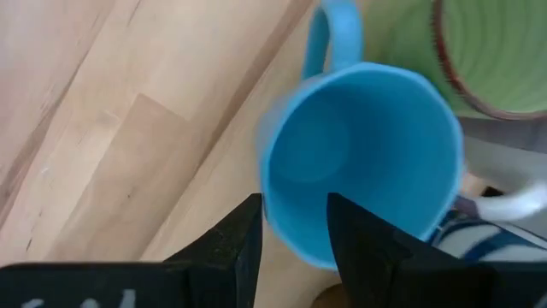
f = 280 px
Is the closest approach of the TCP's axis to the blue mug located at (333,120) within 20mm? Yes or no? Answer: No.
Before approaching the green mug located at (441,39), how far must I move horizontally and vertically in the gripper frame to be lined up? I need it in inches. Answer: right 2.0, then up 2.4
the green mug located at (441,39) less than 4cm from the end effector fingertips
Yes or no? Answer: No.
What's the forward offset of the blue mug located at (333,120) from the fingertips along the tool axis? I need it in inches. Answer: 3.8
